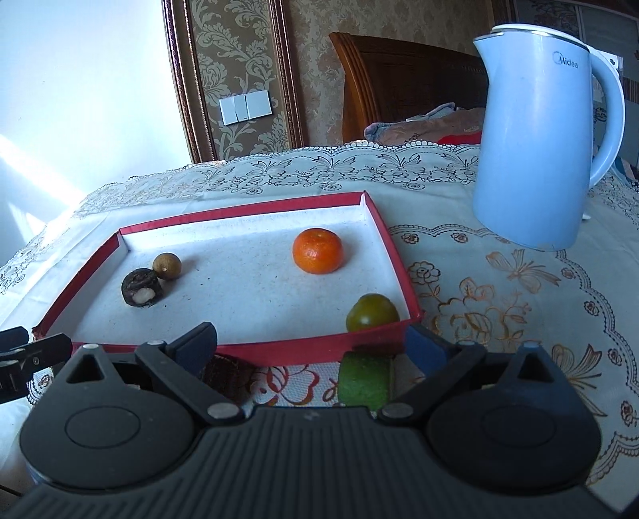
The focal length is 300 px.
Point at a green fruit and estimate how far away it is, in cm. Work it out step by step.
Position in the image: (372, 311)
Opposite edges: (347, 317), (394, 305)
Apparent size = sqrt((394 - 347)^2 + (317 - 305)^2) = 49 px
True size: about 3.1 cm
Depth = focal length * true size / apparent size = 300 * 3.1 / 49 = 19.0 cm
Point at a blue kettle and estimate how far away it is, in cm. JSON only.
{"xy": [531, 139], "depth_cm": 21.5}
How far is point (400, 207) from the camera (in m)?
0.35
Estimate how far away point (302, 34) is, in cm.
92.0
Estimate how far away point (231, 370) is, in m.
0.16
